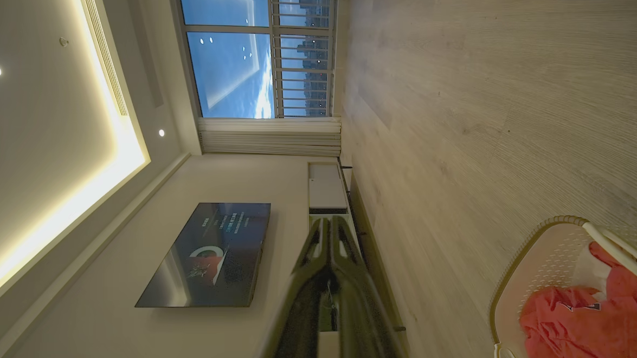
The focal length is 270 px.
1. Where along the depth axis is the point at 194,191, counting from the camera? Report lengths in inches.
130.4 in
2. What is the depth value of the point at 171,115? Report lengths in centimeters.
419.7 cm
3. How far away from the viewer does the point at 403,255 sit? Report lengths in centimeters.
143.2 cm
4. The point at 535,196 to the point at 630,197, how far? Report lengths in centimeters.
19.0 cm
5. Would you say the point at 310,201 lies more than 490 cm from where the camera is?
no
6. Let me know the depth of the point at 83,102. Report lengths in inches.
114.4 in
